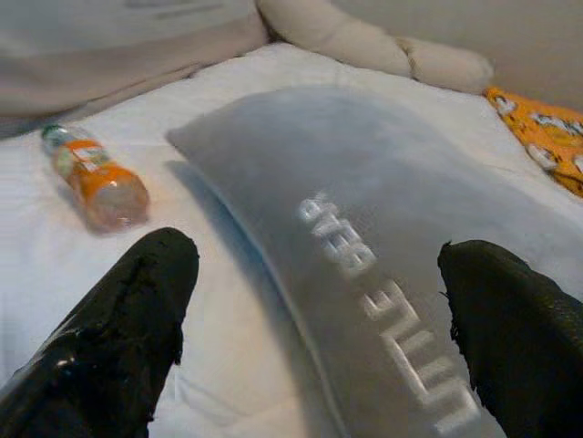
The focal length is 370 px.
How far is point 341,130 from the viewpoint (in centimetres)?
30.1

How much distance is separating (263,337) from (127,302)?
23.3cm

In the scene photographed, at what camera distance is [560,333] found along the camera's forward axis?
0.062m

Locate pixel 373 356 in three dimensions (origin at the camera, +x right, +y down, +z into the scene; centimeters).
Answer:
(4.4, 7.4, 19.5)

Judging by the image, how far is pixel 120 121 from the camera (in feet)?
1.686

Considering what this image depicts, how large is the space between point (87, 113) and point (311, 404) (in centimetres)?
48.1

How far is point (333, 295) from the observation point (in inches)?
8.83

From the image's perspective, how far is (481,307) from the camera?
3.28 inches

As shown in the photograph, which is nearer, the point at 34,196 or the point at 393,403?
the point at 393,403

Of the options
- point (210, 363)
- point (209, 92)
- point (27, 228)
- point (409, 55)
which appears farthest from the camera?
point (409, 55)

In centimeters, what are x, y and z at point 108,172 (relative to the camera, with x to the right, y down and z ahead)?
(-15.8, -3.7, 32.0)

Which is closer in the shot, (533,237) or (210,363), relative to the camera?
(533,237)

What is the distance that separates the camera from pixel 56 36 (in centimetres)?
49.2

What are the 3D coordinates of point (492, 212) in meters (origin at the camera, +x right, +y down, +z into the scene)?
(0.129, -0.003, 0.237)

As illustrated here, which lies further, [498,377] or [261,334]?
[261,334]

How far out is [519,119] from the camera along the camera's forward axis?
93.4 cm

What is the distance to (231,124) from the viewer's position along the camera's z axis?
1.134ft

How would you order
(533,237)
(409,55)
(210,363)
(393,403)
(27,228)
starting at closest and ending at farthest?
(393,403) < (533,237) < (210,363) < (27,228) < (409,55)

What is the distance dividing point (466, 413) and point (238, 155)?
245mm

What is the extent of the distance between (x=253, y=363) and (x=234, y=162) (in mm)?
164

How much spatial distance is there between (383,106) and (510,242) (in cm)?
17.0

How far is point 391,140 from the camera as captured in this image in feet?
0.945

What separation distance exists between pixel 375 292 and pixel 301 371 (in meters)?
0.104
